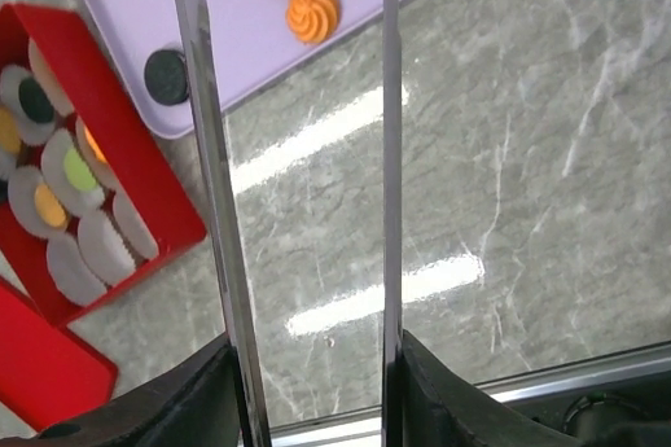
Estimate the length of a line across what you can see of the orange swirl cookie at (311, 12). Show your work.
Actual span ≈ 4.0 cm
Edges: (286, 12), (338, 12)
Span in pixels = 338 - 286 = 52 px
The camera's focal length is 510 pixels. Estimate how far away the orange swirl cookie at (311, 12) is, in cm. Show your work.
Depth = focal length * actual span / span in pixels = 510 * 4.0 / 52 = 39.2 cm
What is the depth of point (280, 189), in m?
0.443
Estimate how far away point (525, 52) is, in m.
0.338
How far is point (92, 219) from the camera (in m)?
0.525
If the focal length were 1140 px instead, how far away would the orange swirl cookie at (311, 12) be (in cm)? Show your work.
Depth = focal length * actual span / span in pixels = 1140 * 4.0 / 52 = 87.7 cm
